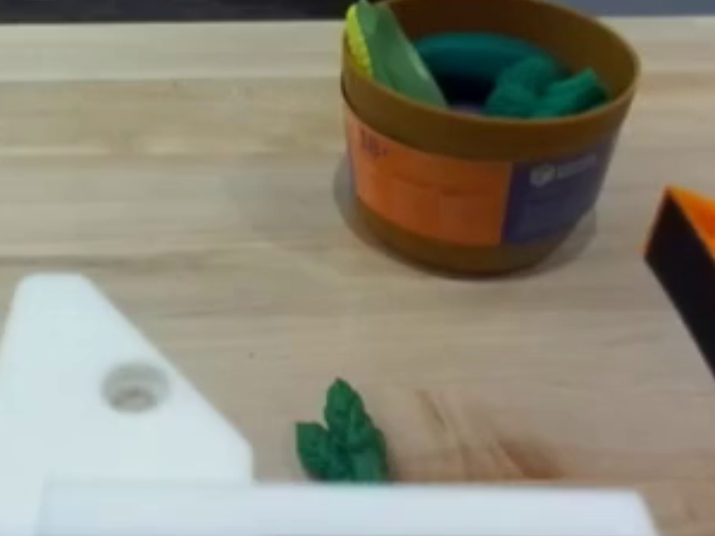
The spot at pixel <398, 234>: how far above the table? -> 0.019 meters
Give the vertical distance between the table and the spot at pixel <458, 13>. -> 0.087 meters
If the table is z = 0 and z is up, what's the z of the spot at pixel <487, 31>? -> 0.079 meters
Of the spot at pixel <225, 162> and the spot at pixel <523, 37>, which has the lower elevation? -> the spot at pixel <225, 162>
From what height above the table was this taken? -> 0.293 meters
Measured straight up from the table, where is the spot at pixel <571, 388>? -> 0.000 meters
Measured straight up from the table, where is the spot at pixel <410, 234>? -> 0.022 meters
